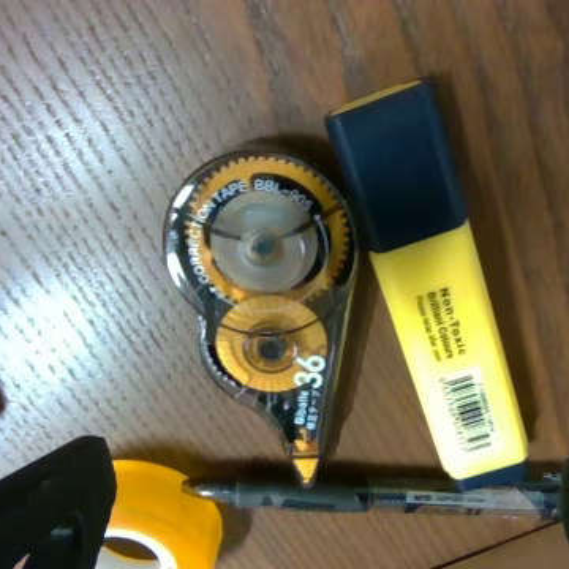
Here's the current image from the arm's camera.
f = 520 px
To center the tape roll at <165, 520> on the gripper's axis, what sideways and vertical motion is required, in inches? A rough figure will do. 2 inches to the left and 2 inches down.
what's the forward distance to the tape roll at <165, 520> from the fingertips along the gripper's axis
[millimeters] 35 millimeters.
